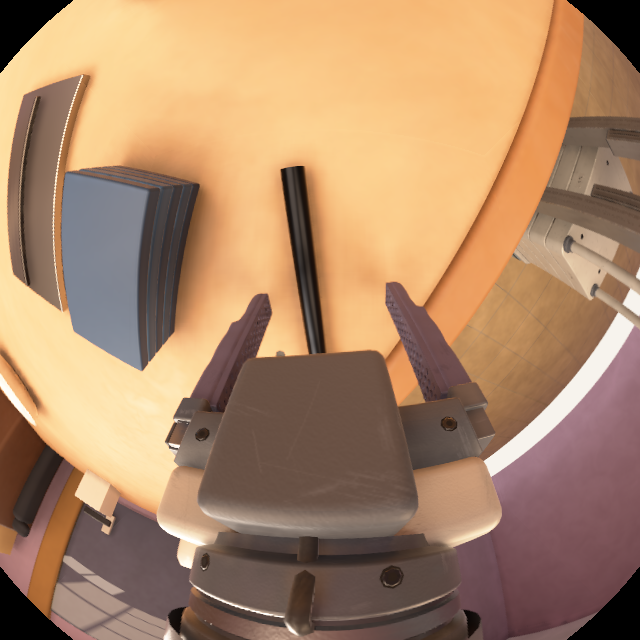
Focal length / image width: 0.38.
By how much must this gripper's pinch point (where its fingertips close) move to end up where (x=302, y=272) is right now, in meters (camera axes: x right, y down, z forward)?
(-0.017, -0.017, -0.007)

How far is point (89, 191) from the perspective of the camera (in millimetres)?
85

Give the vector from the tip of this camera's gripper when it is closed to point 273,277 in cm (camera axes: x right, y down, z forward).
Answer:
(-4.0, -1.7, 1.1)

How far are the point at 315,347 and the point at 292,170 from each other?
0.130 metres

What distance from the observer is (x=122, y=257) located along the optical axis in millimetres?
108

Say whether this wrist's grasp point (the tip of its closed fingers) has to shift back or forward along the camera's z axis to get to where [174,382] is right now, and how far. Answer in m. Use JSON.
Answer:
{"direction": "forward", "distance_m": 0.078}

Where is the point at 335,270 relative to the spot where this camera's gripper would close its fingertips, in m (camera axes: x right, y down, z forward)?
(0.006, -0.021, 0.008)

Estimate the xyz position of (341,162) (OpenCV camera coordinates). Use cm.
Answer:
(1.4, -10.3, 13.6)

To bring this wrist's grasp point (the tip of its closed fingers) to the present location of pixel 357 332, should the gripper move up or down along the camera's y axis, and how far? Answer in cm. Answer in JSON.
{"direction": "down", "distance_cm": 2.6}

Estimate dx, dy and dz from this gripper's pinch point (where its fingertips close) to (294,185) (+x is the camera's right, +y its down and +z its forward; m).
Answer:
(-0.020, -0.066, -0.037)

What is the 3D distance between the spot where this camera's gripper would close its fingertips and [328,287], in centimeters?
1.8

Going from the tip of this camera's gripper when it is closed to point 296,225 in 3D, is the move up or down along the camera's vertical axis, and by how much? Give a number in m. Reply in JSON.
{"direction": "up", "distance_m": 0.044}

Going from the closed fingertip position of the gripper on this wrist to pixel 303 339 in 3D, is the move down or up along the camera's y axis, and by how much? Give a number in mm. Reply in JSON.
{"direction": "down", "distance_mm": 32}

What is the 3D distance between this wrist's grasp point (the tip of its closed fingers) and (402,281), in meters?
0.061

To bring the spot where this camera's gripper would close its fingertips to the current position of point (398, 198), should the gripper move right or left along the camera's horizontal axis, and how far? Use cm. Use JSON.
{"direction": "right", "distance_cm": 4.9}

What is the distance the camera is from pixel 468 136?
0.116 m

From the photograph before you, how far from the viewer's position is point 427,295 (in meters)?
0.183

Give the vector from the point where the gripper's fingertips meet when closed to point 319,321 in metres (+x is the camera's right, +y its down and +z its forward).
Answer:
(-0.005, 0.016, 0.015)
